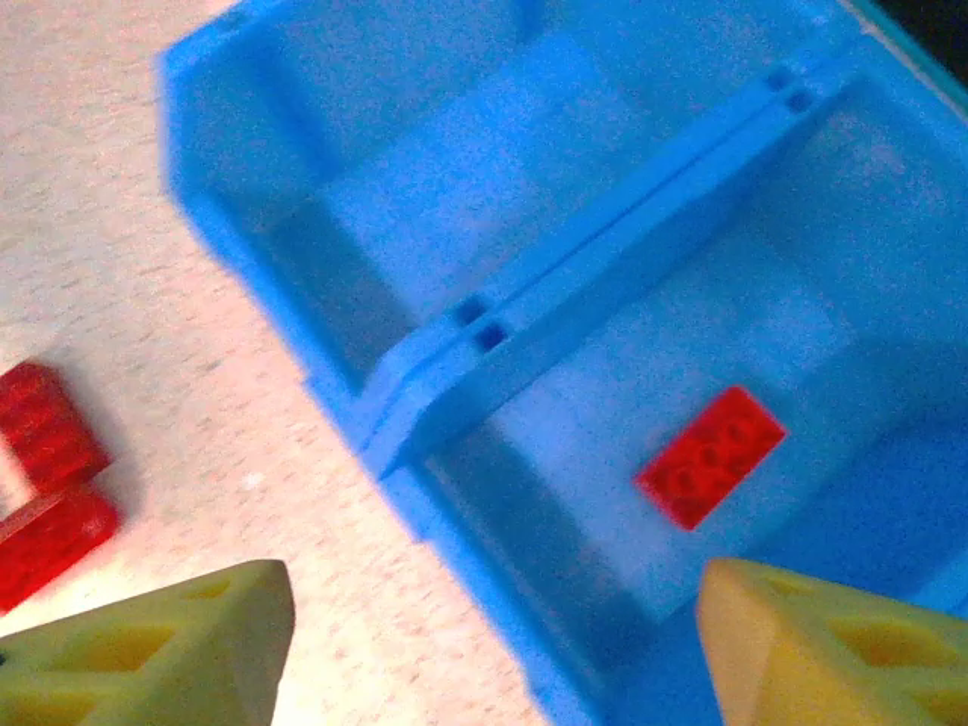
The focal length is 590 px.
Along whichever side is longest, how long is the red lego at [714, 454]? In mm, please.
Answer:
I'd put the red lego at [714, 454] at 66 mm.
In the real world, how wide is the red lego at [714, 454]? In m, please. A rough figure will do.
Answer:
Around 0.03 m across.
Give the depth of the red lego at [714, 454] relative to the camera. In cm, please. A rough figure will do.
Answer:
Depth: 27 cm.
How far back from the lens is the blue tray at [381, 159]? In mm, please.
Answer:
322 mm or so.
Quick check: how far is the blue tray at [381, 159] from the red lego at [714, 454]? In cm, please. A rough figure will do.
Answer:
It comes to 23 cm.
